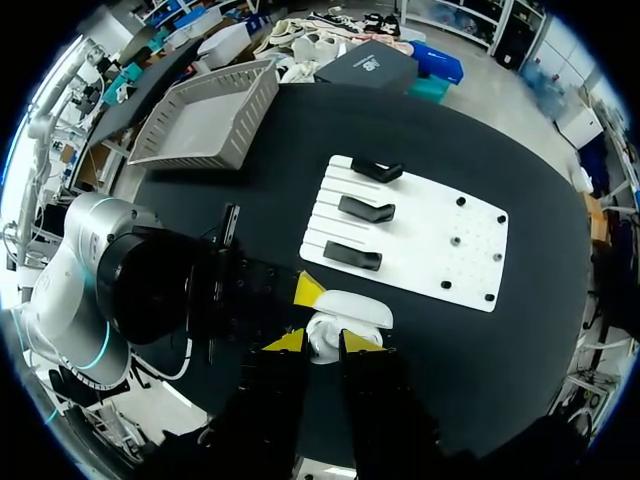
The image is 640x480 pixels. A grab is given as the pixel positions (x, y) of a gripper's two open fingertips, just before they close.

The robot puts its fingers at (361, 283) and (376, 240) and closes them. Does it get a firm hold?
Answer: Yes

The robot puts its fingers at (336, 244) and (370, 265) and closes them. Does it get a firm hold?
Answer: No

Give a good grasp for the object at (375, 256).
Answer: [[347, 273], [356, 241]]

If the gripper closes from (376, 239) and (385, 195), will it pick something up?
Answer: Yes

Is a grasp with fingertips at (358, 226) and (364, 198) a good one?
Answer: Yes

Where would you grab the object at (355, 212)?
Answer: [[361, 228], [368, 198]]

